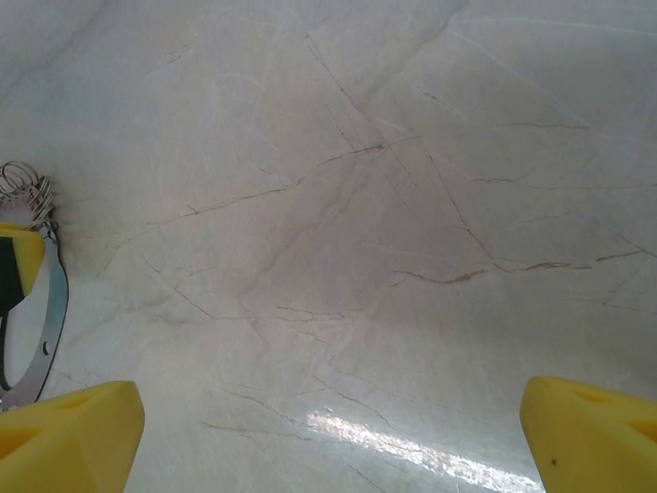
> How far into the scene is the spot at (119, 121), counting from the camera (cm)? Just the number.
22.5
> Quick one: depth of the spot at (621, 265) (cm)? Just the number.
10.6
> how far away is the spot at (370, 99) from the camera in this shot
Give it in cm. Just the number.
14.6
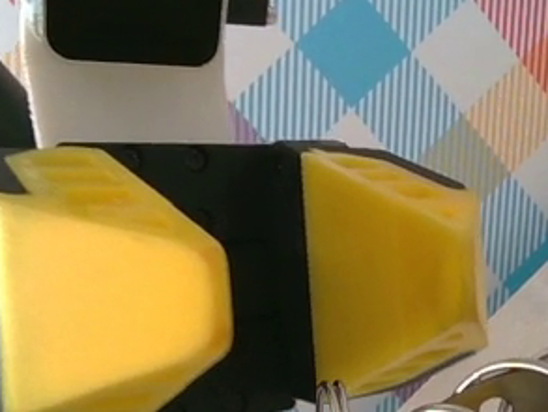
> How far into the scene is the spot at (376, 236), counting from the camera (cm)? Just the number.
13.9
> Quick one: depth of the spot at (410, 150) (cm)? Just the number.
77.8
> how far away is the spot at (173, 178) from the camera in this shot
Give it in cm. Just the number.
17.5
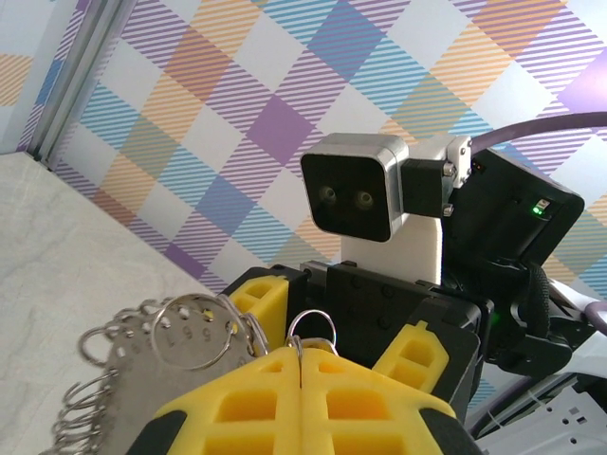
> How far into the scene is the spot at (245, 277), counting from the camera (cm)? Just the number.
18.1
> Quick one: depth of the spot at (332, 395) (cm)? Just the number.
7.0
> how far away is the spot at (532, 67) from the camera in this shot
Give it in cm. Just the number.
55.7
